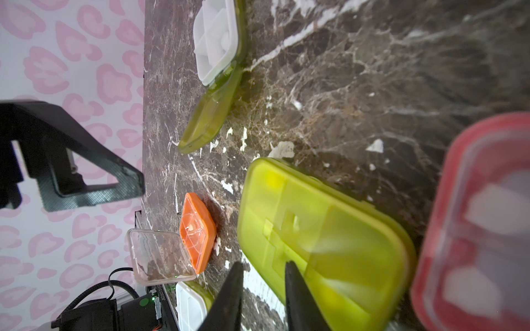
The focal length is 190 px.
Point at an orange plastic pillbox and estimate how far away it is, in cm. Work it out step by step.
Location: (197, 229)
Edge pixels: (185, 197), (208, 258)
Size in pixels = sqrt((208 - 185)**2 + (258 - 197)**2) = 65 px
Actual size ~ 7.1 cm
Distance = focal length * actual size / size in pixels = 190 * 7.1 / 65 = 20.8 cm
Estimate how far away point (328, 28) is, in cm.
10.4
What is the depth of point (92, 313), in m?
0.319
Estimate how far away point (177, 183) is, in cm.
29.6
